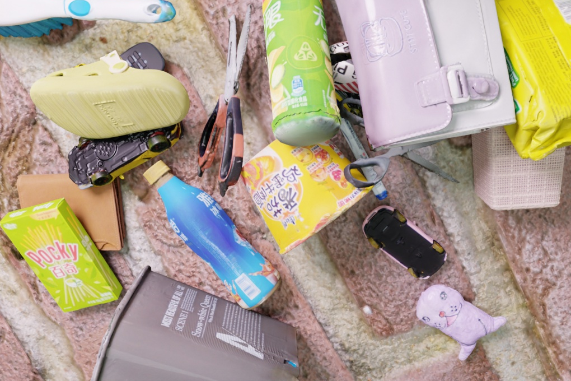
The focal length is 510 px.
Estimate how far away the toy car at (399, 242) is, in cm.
65.9
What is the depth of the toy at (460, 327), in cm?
67.2
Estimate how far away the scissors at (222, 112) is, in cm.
61.2
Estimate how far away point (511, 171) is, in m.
0.560
